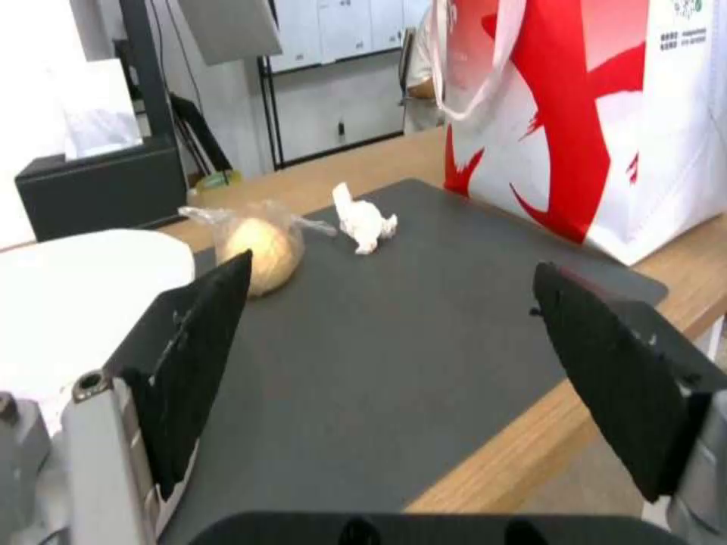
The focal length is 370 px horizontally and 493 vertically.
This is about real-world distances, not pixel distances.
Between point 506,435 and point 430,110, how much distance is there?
220.6 cm

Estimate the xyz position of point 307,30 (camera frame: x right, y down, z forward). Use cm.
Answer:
(-44.0, -145.3, 290.8)

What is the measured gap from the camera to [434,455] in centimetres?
22.9

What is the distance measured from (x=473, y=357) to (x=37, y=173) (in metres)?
0.595

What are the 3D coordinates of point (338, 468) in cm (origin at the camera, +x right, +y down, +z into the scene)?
(-1.5, 9.1, 22.9)

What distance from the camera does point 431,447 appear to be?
233 mm

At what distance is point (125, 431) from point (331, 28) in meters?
3.333

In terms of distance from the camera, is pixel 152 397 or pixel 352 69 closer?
pixel 152 397

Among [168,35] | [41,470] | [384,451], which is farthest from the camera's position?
[168,35]

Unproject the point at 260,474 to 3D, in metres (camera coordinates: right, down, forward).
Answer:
(-0.064, 0.094, 0.230)

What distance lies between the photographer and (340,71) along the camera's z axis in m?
3.361

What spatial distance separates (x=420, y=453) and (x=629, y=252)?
0.286m

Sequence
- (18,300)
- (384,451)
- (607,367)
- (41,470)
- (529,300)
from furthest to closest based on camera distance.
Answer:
(529,300), (18,300), (384,451), (607,367), (41,470)

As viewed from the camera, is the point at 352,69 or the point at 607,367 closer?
the point at 607,367

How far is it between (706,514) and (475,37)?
0.402 meters

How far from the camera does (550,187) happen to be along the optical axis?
396 millimetres

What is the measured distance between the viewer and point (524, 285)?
358 mm

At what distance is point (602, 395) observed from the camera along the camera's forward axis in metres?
0.094

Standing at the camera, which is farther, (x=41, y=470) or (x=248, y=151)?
(x=248, y=151)

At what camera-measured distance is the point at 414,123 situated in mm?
2377

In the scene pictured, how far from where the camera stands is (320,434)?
0.817 feet

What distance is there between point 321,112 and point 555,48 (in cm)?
322.1

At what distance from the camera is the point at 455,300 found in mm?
352
